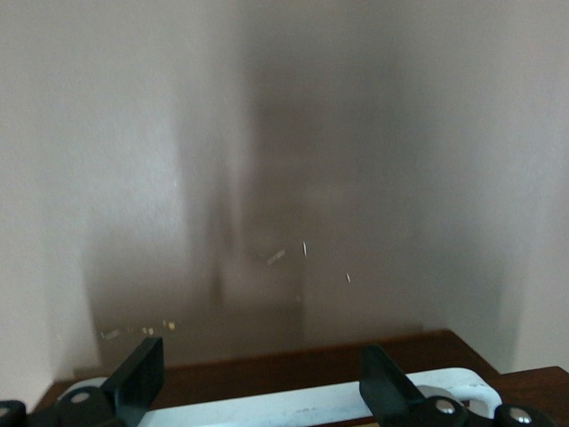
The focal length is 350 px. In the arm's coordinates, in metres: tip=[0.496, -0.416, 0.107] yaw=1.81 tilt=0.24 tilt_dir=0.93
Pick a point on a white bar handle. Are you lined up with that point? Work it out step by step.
White bar handle: at (293, 406)
Spot straight below the gripper: (251, 258)
Offset right in the image ≈ 0.008 m
Offset up in the image ≈ -0.008 m
Image right, in the arm's axes = (cos(yaw), sin(yaw)) = (cos(1.81), sin(1.81)) = (-0.237, 0.972)
Image up, in the arm's axes = (-sin(yaw), cos(yaw)) = (-0.972, -0.237)
Move = offset right * image right + offset up * image up = 0.008 * (-0.237, 0.972) + (-0.008) * (-0.972, -0.237) = (0.006, 0.010) m
Goal = tip + move = (0.496, -0.416) + (0.006, 0.010) = (0.502, -0.406) m
Distance to move = sqrt(0.006^2 + 0.010^2) = 0.012 m
Lined up (within 0.02 m)? 0.012 < 0.02, so yes
